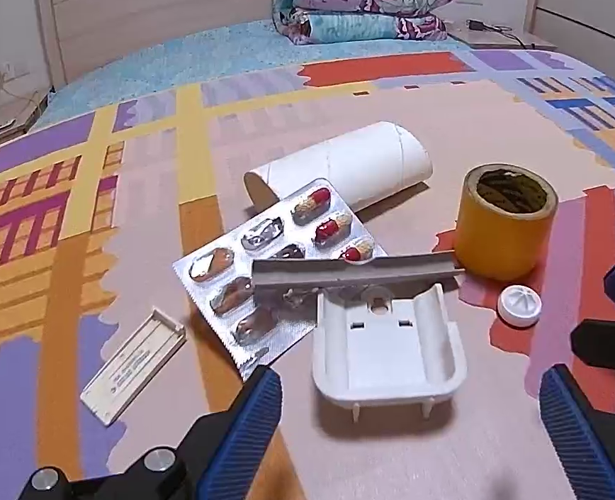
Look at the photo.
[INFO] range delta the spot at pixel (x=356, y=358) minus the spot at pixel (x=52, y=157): -170 mm
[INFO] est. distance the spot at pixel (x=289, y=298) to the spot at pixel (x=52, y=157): 297 mm
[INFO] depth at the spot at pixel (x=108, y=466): 148 mm
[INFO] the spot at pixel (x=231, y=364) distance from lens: 182 mm
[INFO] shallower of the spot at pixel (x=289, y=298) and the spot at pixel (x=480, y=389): the spot at pixel (x=480, y=389)
